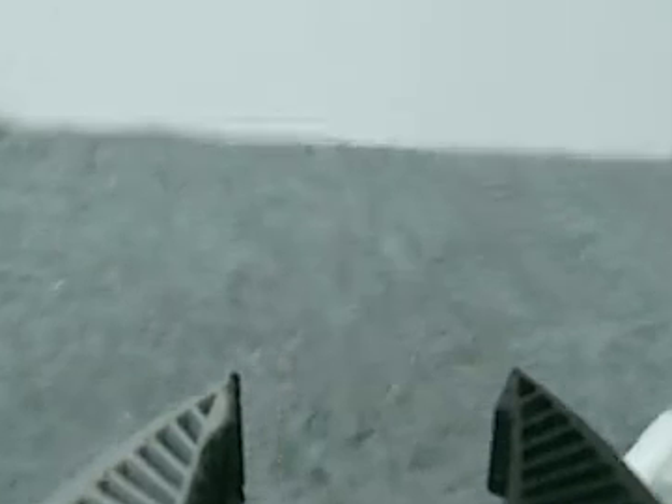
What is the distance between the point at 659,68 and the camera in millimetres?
434

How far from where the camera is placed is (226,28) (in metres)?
0.447

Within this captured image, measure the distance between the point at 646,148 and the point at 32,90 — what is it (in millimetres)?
346

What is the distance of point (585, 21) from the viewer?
42.4cm

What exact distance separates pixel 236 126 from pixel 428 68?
0.119 m

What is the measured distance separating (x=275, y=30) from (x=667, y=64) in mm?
202

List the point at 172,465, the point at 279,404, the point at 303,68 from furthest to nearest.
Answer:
1. the point at 303,68
2. the point at 279,404
3. the point at 172,465

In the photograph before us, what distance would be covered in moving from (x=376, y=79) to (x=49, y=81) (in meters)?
0.185

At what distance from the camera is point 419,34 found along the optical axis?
43.6cm

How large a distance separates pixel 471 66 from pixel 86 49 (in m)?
0.209

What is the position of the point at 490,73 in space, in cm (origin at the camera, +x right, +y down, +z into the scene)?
(8.1, -9.4, 44.5)

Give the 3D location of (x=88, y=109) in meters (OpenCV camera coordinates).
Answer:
(-0.143, -0.083, 0.487)

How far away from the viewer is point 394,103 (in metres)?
0.462

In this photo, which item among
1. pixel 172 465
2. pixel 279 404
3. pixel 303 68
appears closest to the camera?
pixel 172 465

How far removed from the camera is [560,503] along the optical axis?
0.317ft

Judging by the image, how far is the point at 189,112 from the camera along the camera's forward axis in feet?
1.582

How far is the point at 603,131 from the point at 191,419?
1.290ft

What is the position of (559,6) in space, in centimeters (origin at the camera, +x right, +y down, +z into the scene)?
(11.0, -12.1, 42.0)

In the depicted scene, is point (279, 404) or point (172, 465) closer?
point (172, 465)

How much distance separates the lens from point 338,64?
17.75 inches

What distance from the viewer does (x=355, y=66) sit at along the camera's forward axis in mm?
450
